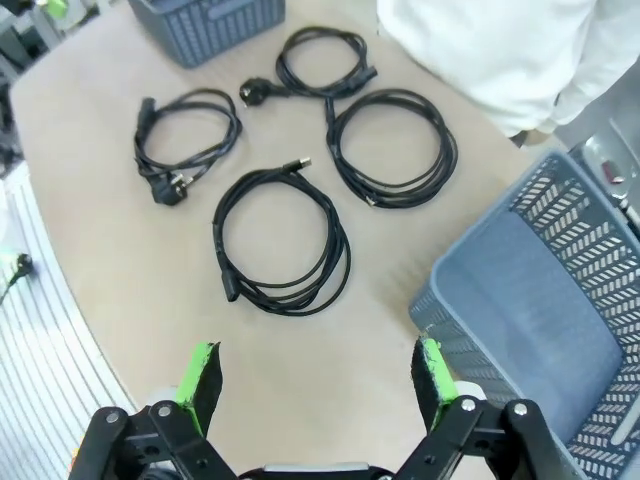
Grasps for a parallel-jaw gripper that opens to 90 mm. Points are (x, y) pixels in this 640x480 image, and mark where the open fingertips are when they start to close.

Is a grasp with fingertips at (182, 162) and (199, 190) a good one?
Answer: Yes

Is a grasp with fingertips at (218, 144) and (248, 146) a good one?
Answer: Yes

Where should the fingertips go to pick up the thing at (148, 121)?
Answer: [[135, 176], [164, 157]]

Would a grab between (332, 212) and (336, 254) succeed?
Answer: No

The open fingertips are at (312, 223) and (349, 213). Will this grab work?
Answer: Yes

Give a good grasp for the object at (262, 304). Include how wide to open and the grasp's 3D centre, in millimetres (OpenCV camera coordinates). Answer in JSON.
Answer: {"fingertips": [[316, 220], [343, 211]], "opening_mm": 34, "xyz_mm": [12, -37, 417]}

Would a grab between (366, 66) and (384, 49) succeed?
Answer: No

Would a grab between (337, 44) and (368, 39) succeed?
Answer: No

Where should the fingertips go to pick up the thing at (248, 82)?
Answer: [[271, 65], [294, 63]]

